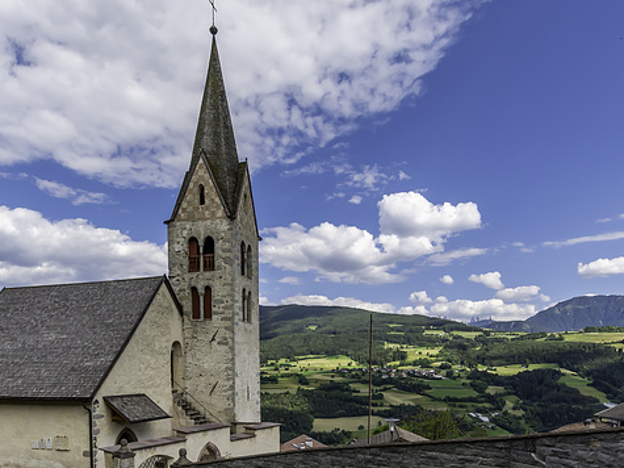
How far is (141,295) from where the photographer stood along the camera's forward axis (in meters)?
24.0

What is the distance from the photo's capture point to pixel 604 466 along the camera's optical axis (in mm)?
7008

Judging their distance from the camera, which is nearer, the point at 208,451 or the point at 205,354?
the point at 208,451

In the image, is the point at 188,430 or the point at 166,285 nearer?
the point at 188,430

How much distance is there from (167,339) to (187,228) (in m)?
6.35

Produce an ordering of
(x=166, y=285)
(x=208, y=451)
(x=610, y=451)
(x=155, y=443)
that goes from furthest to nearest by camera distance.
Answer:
(x=166, y=285) → (x=208, y=451) → (x=155, y=443) → (x=610, y=451)

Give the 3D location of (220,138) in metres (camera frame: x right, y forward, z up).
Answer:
(-5.43, 28.67, 5.59)

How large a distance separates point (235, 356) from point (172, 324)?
3.70 meters

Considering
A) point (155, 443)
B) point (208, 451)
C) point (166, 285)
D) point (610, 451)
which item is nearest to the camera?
point (610, 451)

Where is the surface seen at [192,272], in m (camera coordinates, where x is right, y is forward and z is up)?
(-6.60, 26.68, -2.16)

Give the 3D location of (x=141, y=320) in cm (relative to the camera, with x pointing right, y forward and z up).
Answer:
(-794, 2244, -402)

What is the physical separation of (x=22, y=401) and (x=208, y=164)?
14.6 meters

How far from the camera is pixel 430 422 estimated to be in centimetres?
4432

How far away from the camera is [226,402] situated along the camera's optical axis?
24.5 metres

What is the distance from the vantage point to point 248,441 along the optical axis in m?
23.0

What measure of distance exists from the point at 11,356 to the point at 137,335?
6191 mm

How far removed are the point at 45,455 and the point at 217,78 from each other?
2183 cm

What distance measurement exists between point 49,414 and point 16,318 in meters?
7.68

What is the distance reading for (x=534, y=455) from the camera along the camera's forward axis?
25.9 feet

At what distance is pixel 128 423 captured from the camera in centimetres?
2043

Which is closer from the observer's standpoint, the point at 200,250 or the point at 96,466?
the point at 96,466

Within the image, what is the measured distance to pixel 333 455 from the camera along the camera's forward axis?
10.5 meters

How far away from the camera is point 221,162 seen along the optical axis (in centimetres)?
2808
